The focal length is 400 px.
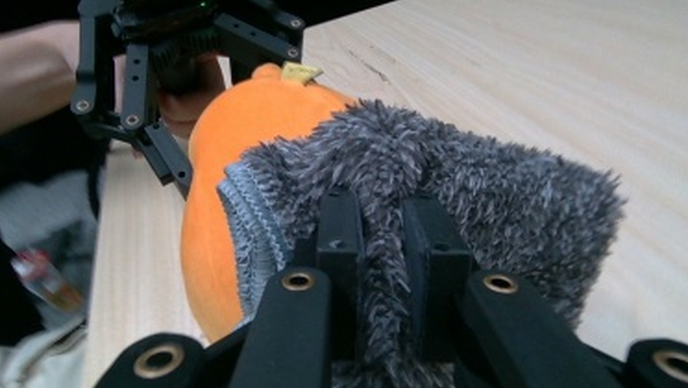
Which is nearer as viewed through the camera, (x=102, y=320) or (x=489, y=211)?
(x=489, y=211)

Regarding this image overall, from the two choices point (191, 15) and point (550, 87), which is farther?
point (550, 87)

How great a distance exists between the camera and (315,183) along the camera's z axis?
3.64 inches

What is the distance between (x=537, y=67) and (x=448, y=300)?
1.142ft

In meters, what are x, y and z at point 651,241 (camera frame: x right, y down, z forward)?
(0.157, 0.024, 0.207)

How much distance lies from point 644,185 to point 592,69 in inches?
5.91

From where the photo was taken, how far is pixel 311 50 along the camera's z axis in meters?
0.470

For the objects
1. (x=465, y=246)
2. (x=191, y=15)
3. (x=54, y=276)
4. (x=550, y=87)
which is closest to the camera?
(x=465, y=246)

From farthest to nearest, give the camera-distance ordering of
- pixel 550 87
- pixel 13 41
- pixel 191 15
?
pixel 550 87, pixel 13 41, pixel 191 15

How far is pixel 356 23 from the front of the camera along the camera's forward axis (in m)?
0.515

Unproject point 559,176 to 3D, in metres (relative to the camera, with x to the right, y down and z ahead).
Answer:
(0.053, -0.004, 0.099)

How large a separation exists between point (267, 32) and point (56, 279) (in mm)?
1180

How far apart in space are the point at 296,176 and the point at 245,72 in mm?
150

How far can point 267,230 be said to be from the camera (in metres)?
0.088

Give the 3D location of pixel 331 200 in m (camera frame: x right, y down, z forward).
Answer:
(-0.003, 0.001, 0.089)

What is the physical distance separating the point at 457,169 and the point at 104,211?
29.2 cm

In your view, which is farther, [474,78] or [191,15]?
[474,78]

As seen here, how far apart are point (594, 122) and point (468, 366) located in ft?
0.915

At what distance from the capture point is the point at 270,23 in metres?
0.213

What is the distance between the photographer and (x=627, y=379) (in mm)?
54

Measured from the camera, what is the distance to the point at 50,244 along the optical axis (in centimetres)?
134.1

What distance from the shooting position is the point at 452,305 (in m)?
0.073

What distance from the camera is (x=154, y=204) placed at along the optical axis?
297 mm
